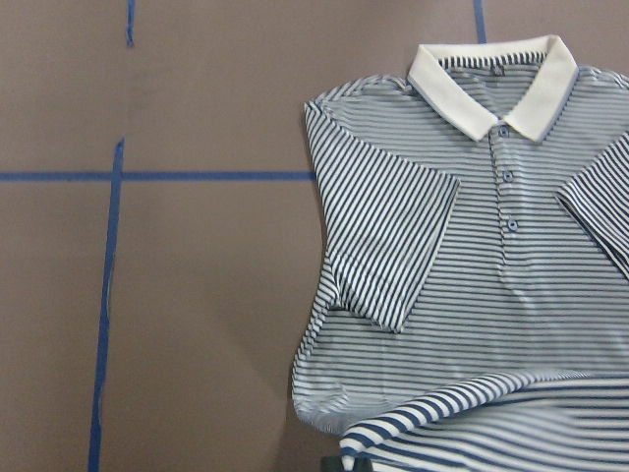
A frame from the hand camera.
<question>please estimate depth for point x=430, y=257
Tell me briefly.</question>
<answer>The scene depth at point x=430, y=257 is 46.1 cm.</answer>
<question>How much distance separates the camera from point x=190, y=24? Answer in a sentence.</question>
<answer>Relative to the camera, point x=190, y=24 sits at a depth of 51.2 cm.</answer>
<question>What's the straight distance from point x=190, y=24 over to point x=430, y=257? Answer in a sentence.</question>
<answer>Measured in 3D, the distance from point x=190, y=24 to point x=430, y=257 is 36.9 cm.</answer>
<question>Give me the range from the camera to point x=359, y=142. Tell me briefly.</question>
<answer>Point x=359, y=142 lies at roughly 48.9 cm from the camera.</answer>
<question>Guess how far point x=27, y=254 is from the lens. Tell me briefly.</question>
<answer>The depth of point x=27, y=254 is 45.2 cm.</answer>
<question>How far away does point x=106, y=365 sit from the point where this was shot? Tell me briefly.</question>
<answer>Point x=106, y=365 lies at roughly 43.0 cm from the camera.</answer>
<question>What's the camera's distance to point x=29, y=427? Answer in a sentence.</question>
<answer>From where the picture was taken, point x=29, y=427 is about 41.6 cm away.</answer>
